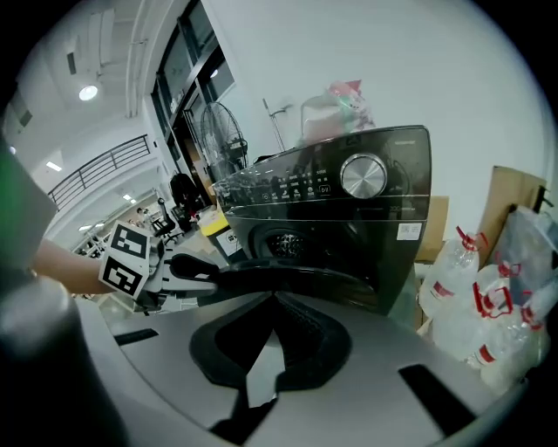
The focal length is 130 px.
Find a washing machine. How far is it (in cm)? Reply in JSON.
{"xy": [336, 211], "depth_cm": 22.0}
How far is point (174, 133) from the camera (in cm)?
219.9
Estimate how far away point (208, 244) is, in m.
2.016
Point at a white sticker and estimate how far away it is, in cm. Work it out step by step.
Pixel: (227, 239)
Endpoints: (223, 233), (234, 251)
Span in the image = sqrt((234 - 223)^2 + (251 - 233)^2) = 21 px
True span ≈ 18.3 cm
Depth = focal length * true span / span in the image = 130 * 18.3 / 21 = 113.3 cm
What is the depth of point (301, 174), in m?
0.220
